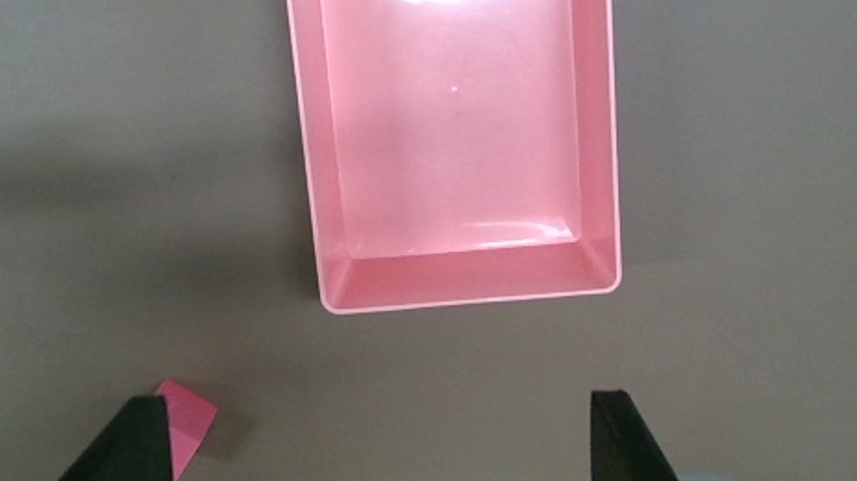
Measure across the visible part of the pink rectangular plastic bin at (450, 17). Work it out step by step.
True size ≈ 24.9 cm
Edges: (300, 109), (612, 82)
Apparent size = √((612 - 300)² + (109 - 82)²) = 313 px
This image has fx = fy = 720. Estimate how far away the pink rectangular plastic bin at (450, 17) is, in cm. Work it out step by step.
Depth = focal length × true size / apparent size = 720 × 24.9 / 313 = 57.3 cm
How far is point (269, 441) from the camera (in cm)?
70.6
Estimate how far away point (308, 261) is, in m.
0.671
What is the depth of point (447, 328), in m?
0.682
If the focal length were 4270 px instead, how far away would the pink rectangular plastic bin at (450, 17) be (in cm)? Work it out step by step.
Depth = focal length × true size / apparent size = 4270 × 24.9 / 313 = 339.7 cm
